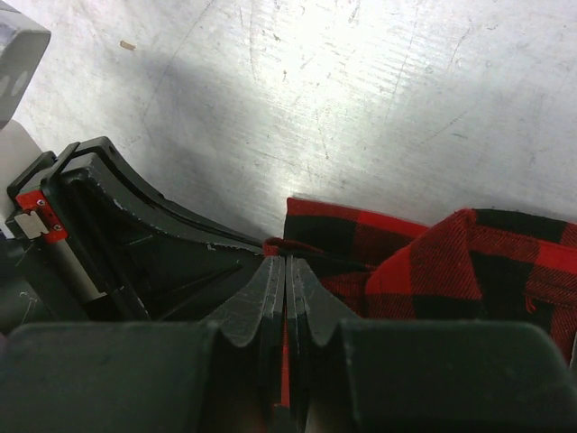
Between point (x=462, y=283) and point (x=118, y=67), the lens is nearest to point (x=462, y=283).
In this image, point (x=264, y=81) is behind the shirt seen at (x=452, y=271) by roughly 0.045 metres.
Weighing point (x=136, y=316) against point (x=299, y=234) for camera distance, the nearer is point (x=136, y=316).
